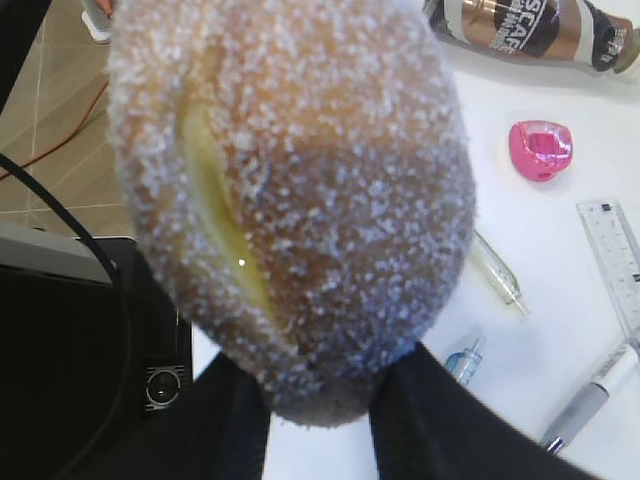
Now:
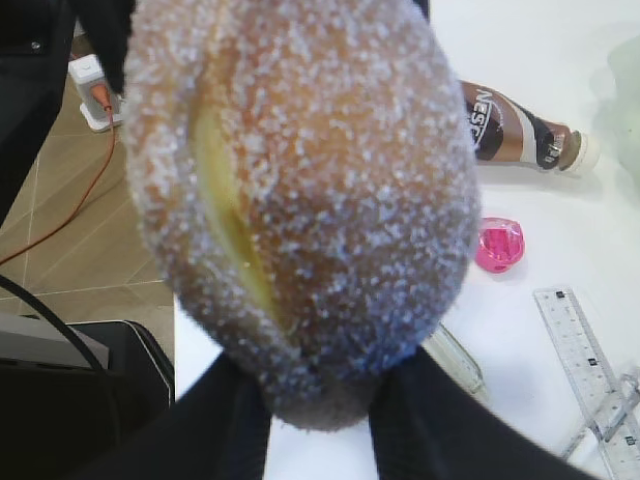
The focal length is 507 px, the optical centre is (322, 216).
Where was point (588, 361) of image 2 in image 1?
[633, 277]
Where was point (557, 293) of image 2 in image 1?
[603, 206]
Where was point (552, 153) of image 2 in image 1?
[610, 51]
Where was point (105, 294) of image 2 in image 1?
[112, 212]
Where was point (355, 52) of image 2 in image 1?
moved
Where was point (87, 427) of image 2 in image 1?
[96, 336]
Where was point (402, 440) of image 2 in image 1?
on the gripper
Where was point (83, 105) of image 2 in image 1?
[85, 13]
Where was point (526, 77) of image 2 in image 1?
out of view
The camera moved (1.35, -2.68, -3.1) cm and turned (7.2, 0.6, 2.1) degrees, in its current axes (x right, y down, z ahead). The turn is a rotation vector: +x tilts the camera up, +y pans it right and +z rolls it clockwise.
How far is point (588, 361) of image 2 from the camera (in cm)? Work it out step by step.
In image 1: (633, 277)
Lens distortion: small
Corrected for the turn = (633, 277) rotated by (-7.2, -0.6, -2.1) degrees = (636, 331)
Disparity in x = 636 - 588 = 48 px
Pixels from centre = 636 - 322 = 314 px
Depth = (focal length * move right - pixels from centre * move ahead) / disparity = (507 * 1.35 - 314 * (-3.1)) / 48 = (684.45 - (-973.4)) / 48 = 1657.85 / 48 = 34.5 cm
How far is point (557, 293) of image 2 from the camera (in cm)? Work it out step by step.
In image 1: (603, 206)
Lens distortion: small
Corrected for the turn = (603, 206) rotated by (-7.2, -0.6, -2.1) degrees = (598, 260)
Disparity in x = 598 - 557 = 41 px
Pixels from centre = 598 - 322 = 276 px
Depth = (focal length * move right - pixels from centre * move ahead) / disparity = (507 * 1.35 - 276 * (-3.1)) / 41 = (684.45 - (-855.6)) / 41 = 1540.05 / 41 = 37.6 cm
